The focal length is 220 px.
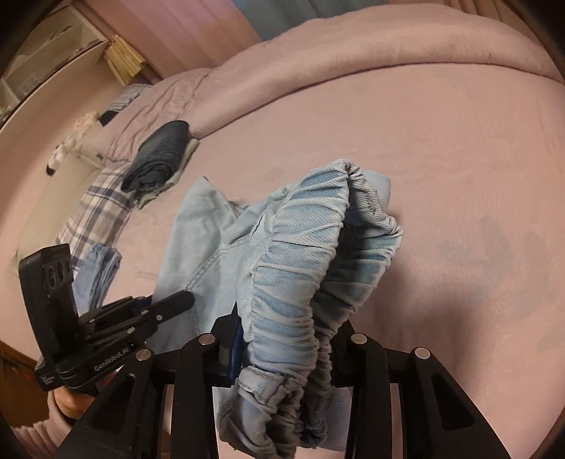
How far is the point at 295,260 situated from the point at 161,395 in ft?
0.22

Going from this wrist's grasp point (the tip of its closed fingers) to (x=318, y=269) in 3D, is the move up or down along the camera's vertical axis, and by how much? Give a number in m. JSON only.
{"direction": "up", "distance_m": 0.027}

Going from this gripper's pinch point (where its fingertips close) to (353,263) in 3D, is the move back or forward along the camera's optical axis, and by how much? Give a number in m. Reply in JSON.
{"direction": "back", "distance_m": 0.040}

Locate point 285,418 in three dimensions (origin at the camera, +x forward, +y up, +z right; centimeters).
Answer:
(6.2, -6.6, 0.2)

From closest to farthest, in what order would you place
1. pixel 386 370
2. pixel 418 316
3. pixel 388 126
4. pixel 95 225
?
pixel 386 370, pixel 418 316, pixel 388 126, pixel 95 225

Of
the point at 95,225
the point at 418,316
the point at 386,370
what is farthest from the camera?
the point at 95,225

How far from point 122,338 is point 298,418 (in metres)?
0.11

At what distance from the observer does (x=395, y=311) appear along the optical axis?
0.378 ft

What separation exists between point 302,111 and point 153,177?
36.1 cm

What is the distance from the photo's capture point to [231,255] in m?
0.20

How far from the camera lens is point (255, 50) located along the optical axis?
68.8 centimetres

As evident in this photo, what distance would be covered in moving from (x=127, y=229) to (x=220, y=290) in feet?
1.68

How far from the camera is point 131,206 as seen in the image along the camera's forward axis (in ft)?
1.92

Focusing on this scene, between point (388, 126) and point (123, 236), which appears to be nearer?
point (388, 126)

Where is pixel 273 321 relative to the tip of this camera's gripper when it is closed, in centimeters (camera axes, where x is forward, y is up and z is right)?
(-6.2, 1.0, -0.3)

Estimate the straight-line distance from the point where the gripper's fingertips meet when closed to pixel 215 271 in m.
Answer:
0.09

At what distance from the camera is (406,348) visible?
10.0cm

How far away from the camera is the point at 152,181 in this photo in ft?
1.48

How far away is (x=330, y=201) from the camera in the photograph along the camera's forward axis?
0.07 meters

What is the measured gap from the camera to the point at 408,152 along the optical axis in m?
0.17

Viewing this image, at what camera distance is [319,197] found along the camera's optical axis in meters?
0.07

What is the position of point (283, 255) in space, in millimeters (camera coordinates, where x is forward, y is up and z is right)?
(69, -5, 1)

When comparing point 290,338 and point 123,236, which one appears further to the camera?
point 123,236

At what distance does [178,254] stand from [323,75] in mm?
415

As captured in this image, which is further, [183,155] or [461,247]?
[183,155]

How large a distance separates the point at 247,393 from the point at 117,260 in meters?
0.54

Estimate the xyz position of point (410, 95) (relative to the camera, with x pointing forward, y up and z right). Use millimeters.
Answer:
(217, 195, 179)
